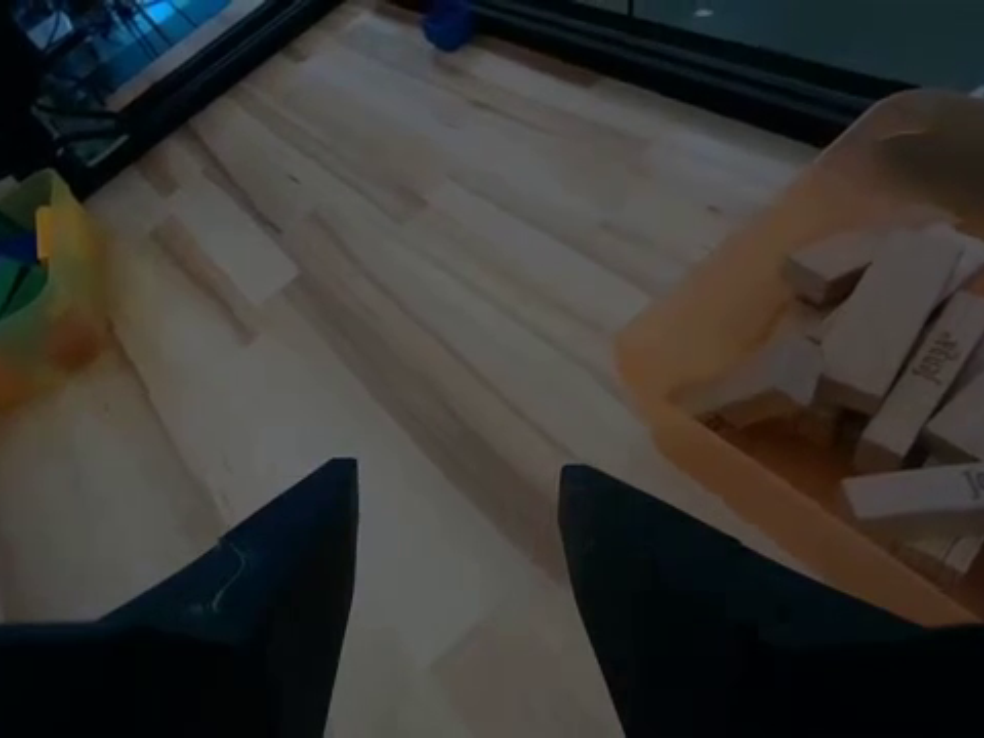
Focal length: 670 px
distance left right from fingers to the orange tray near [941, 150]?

22.2 cm to the right

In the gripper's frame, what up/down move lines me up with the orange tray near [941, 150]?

4.5 cm up

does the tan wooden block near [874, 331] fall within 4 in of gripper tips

nope

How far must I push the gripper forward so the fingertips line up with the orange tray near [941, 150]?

approximately 20.7 cm

